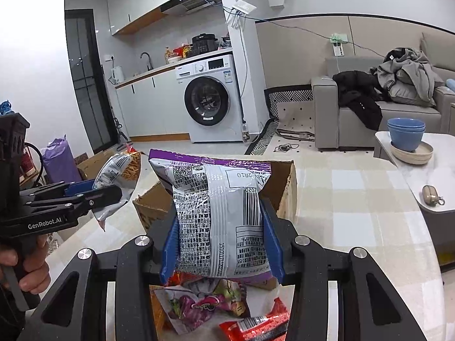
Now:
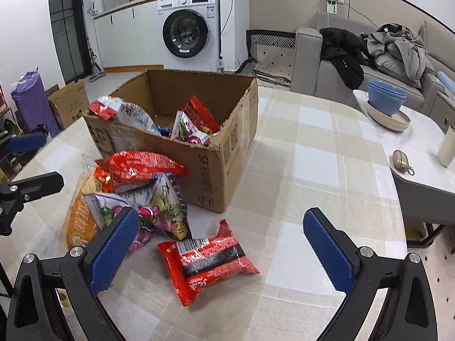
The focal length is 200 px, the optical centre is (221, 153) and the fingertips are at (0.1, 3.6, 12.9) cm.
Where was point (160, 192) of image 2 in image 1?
[224, 284]
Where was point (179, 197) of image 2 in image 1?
[240, 284]
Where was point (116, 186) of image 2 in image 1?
[184, 281]
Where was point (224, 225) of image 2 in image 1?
[278, 302]
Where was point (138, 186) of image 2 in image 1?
[201, 278]
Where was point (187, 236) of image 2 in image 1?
[245, 313]
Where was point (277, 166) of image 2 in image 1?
[317, 236]
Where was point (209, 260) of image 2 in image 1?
[269, 333]
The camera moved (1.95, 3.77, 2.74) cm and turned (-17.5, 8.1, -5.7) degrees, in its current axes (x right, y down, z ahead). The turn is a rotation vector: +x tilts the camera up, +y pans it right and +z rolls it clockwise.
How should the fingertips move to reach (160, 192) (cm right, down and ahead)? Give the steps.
Same point in image 1: (224, 284)
Lens distortion: significant, but it mostly cancels in the depth
Without the rotation = (224, 284) rotated by (17.5, -8.1, 5.7) degrees = (188, 209)
Disparity in x = 188 − 160 = 28 px
Pixels from centre = 188 − 221 = -33 px
Depth = (focal length × move right − pixels from centre × move ahead) / disparity = (200 × 1.95 − (-33) × 2.74) / 28 = (390 − (-90.42)) / 28 = 480.42 / 28 = 17.2 cm
Right of the camera ≈ -5.4 cm
Down from the camera ≈ 3.5 cm
From the fingertips = (right, down, depth) − fingertips = (-5.4, 3.5, 17.2) − (0.1, 3.6, 12.9) = (-5.5, -0.1, 4.3) cm
Is that point where the fingertips would close? no
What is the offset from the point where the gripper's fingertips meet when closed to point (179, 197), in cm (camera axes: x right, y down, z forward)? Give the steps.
Same point in image 1: (240, 284)
Lens distortion: too large to triangulate
Estimated depth ≈ 18.1 cm
Right of the camera = (x − centre x) × depth / focal length = (179 − 221) × 18.1 / 200 = -3.8 cm
Down from the camera = (y − centre y) × depth / focal length = (197 − 153) × 18.1 / 200 = 4.0 cm
From the fingertips = (right, down, depth) − fingertips = (-3.8, 4.0, 18.1) − (0.1, 3.6, 12.9) = (-3.9, 0.4, 5.2) cm
Is that point where the fingertips would close? no
